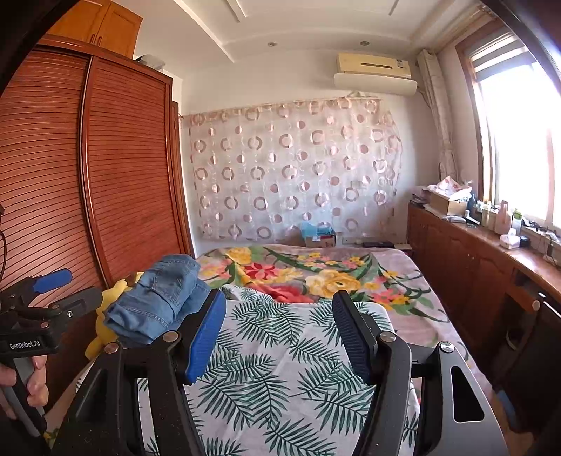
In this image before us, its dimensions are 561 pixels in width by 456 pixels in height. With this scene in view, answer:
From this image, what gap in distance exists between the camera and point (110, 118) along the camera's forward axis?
0.674 metres

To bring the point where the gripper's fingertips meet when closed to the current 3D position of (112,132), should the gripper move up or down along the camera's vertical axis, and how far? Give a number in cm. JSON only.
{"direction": "up", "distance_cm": 53.5}

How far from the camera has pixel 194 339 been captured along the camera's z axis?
79 millimetres

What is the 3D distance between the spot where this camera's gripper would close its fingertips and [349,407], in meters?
0.286

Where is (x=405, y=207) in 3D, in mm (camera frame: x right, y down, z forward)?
(1268, -307, 1908)

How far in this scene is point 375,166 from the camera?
6.016 ft

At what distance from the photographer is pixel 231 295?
2.872 feet

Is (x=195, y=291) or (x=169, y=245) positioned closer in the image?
(x=195, y=291)

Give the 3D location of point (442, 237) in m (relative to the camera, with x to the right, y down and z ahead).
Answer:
(1.260, -0.009, 1.330)

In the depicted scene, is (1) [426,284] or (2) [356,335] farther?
(1) [426,284]

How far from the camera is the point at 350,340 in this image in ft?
0.304

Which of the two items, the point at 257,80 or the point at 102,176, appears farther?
the point at 257,80

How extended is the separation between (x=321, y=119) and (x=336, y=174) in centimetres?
55.7

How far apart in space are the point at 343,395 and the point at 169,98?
5.414ft

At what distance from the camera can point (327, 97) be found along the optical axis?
5.664 ft

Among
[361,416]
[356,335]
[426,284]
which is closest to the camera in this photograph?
[356,335]

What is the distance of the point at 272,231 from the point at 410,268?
138.7 cm

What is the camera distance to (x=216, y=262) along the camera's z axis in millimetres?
1315

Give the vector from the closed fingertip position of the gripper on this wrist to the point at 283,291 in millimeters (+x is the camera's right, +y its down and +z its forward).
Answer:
(22, 224, 923)

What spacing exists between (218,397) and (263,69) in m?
2.456

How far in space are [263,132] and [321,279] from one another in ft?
4.917

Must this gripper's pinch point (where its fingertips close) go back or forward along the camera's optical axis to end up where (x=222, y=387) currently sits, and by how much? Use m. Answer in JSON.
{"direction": "forward", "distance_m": 0.179}

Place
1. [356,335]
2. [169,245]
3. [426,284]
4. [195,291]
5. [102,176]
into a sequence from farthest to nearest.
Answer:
[169,245], [426,284], [102,176], [195,291], [356,335]

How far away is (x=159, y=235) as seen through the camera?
3.739 ft

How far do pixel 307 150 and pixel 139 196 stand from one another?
1.507 metres

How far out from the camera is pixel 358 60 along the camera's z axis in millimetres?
1397

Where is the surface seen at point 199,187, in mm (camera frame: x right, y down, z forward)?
(-838, -543, 2156)
